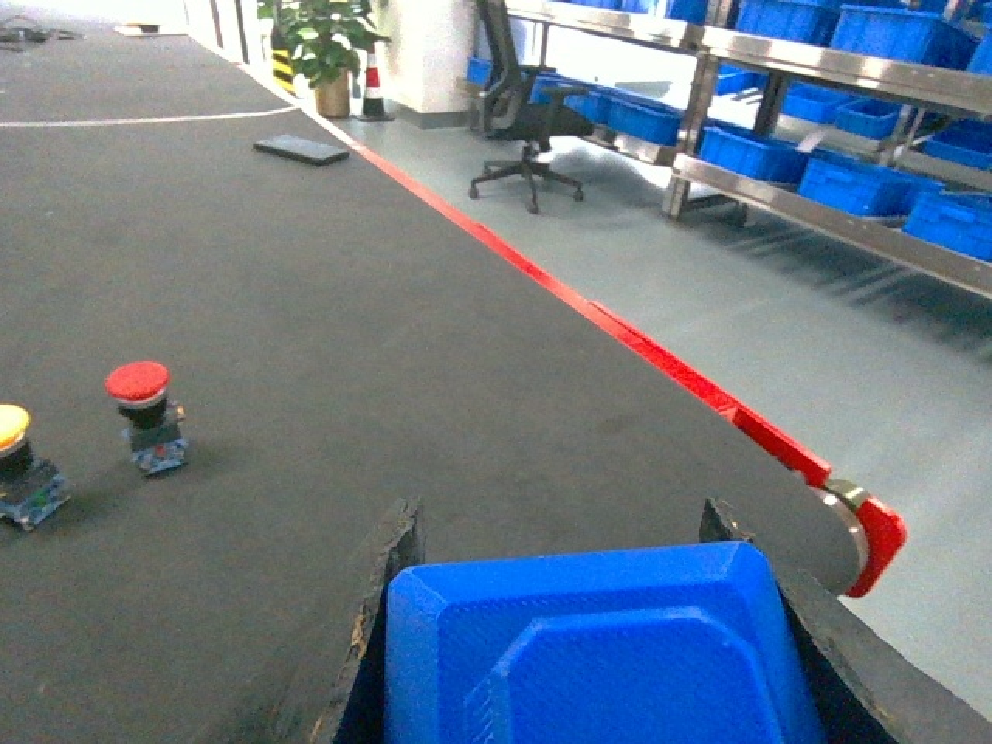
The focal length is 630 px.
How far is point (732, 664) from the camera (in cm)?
6.4
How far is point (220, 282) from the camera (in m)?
0.714
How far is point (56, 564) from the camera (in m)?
0.387
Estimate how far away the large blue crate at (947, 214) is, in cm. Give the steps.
Physical size ≈ 18.4 cm
Endpoints: (947, 196), (947, 247)
Apparent size = 247 - 196 = 51 px
Depth = focal length * physical size / apparent size = 630 * 18.4 / 51 = 227.3 cm
